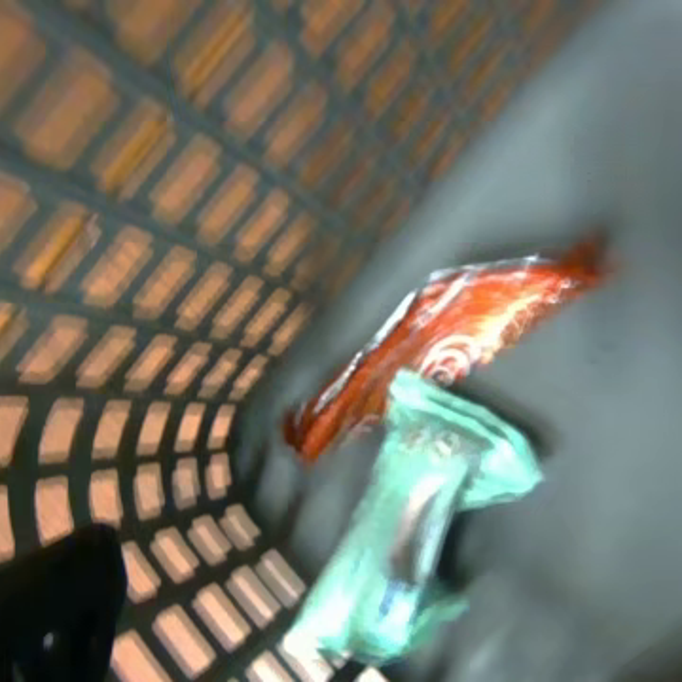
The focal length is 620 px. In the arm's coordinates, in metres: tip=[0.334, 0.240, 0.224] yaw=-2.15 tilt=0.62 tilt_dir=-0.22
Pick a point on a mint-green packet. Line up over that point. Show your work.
Mint-green packet: pixel (457, 465)
Spot straight below the gripper: (513, 468)
Gap right in the picture ≈ -0.023 m
Gap up in the picture ≈ 0.002 m
Picture right, in the arm's axes = (cos(yaw), sin(yaw)) = (cos(-2.15), sin(-2.15)) = (-0.547, -0.837)
Picture up, in the arm's axes = (-sin(yaw), cos(yaw)) = (0.837, -0.547)
Move = gap right × picture right + gap up × picture up = -0.023 × (-0.547, -0.837) + 0.002 × (0.837, -0.547) = (0.014, 0.018) m
Goal = tip + move = (0.334, 0.240) + (0.014, 0.018) = (0.348, 0.258) m
Length of the move = √(0.014² + 0.018²) = 0.023 m
Lined up before moving (within 0.02 m)? 0.023 ≥ 0.02, so no
